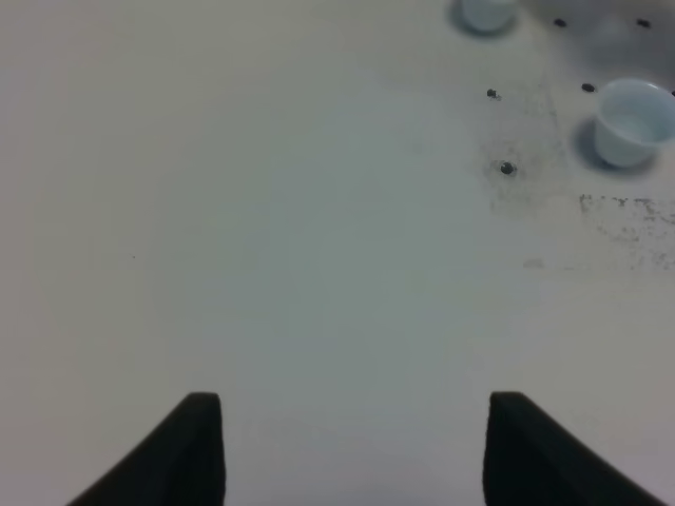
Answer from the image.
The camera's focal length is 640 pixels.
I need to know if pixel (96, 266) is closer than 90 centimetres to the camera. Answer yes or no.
yes
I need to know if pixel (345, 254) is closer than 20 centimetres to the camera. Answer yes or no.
no
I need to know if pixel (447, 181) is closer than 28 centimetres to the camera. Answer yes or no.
no
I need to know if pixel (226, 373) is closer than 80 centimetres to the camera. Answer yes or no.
yes
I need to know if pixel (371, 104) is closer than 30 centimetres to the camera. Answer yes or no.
no
